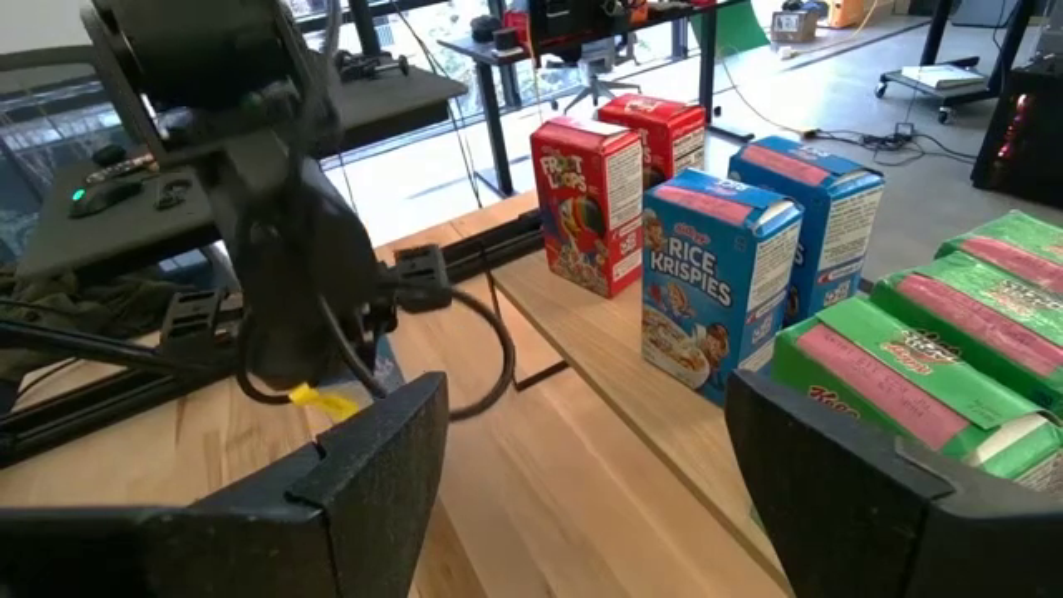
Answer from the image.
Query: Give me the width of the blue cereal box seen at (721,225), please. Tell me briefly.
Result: I'd estimate 79 mm.
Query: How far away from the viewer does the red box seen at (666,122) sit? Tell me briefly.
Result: It's roughly 386 mm from the lens.
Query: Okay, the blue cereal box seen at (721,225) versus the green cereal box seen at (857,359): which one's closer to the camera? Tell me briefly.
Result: The green cereal box is the nearer one.
